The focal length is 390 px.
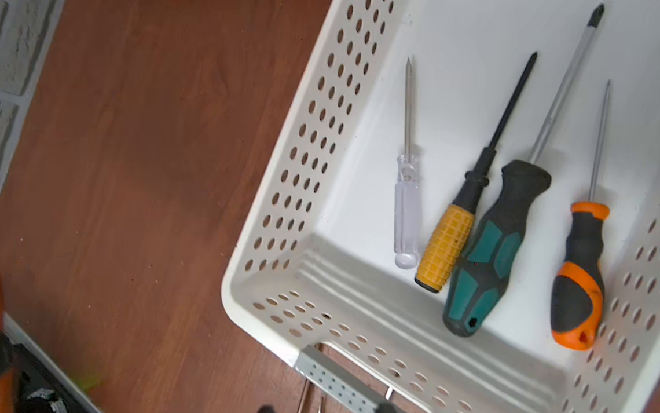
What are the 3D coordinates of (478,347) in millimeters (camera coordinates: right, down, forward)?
(99, 88, 262)

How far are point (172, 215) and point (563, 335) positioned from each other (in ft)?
1.094

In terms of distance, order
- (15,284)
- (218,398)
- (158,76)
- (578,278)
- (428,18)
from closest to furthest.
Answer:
(578,278)
(428,18)
(218,398)
(158,76)
(15,284)

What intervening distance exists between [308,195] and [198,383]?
19.7 centimetres

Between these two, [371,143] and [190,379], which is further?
[190,379]

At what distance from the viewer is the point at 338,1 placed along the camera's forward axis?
0.233m

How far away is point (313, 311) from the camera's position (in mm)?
279

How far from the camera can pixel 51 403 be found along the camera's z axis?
39.5 cm

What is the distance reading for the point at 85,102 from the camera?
0.448 m

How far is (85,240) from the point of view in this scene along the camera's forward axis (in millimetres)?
426

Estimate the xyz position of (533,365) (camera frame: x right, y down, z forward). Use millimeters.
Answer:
(128, 94, 248)

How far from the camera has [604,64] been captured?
0.812 feet

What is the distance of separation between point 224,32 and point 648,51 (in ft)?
1.099

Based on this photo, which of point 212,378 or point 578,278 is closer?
point 578,278

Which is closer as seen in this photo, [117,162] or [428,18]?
[428,18]

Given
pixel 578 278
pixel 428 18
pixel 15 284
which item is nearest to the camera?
pixel 578 278

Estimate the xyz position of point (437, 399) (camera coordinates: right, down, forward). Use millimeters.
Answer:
(65, 110, 238)

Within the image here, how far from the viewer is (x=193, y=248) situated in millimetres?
368

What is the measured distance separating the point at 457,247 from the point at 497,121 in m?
0.087

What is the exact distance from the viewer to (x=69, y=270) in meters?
0.432

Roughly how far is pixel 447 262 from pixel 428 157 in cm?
7.4

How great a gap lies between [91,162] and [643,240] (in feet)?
1.627

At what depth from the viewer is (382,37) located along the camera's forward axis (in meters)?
0.288
